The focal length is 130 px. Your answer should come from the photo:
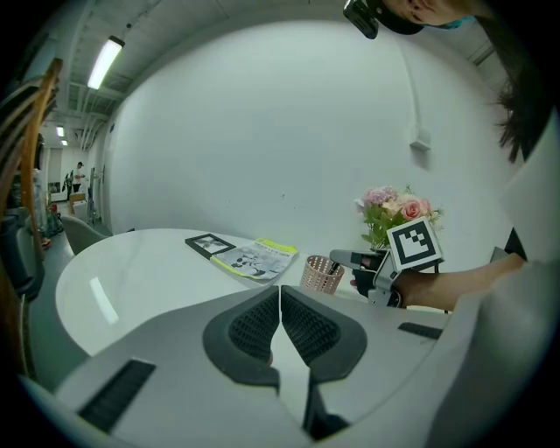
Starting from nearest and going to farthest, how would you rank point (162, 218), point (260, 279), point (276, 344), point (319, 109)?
point (276, 344)
point (260, 279)
point (319, 109)
point (162, 218)

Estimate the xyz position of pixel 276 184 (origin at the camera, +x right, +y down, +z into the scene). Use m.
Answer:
(-0.015, -0.157, 0.533)

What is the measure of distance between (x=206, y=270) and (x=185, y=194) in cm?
57.6

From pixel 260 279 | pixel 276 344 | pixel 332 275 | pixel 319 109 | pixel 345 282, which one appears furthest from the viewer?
pixel 319 109

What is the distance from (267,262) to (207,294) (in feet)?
0.644

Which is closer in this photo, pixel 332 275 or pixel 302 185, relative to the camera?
pixel 332 275

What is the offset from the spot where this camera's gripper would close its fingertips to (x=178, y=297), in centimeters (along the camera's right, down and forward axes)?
(-22.7, 10.8, 11.1)

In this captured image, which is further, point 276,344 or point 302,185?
point 302,185

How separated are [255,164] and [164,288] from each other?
534 millimetres

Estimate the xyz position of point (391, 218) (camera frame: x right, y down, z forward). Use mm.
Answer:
(268, -9, 262)

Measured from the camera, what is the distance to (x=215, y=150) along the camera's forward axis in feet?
1.893

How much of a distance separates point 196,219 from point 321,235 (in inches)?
26.17

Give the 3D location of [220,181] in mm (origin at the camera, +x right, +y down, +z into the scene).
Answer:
(-285, -198, 596)

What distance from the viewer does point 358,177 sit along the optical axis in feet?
1.477

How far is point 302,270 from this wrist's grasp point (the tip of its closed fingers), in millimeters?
341

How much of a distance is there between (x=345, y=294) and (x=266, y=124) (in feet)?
2.290

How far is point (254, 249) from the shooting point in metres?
0.473

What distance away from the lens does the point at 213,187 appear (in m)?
0.614

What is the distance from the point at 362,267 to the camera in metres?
0.213

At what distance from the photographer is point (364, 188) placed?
0.452 meters

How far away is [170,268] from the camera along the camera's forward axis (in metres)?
0.296

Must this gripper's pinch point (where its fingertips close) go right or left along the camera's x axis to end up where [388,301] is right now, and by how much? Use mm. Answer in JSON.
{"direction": "right", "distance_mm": 168}

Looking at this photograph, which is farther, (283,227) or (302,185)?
(283,227)

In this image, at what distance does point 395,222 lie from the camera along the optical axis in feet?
0.838

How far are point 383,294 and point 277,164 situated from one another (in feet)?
1.732

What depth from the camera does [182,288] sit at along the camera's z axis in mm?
248

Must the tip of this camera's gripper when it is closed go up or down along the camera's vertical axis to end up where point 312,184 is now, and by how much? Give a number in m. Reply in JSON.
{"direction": "up", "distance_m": 0.202}
